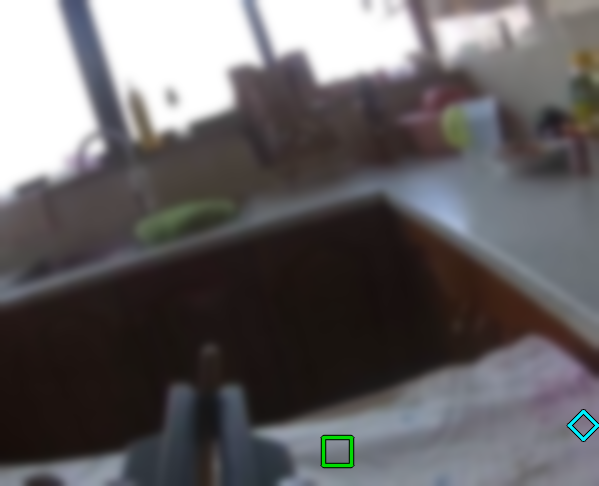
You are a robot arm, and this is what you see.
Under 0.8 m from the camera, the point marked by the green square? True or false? true
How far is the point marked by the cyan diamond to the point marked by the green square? roughly 0.21 m
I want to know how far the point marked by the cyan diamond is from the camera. roughly 0.31 m
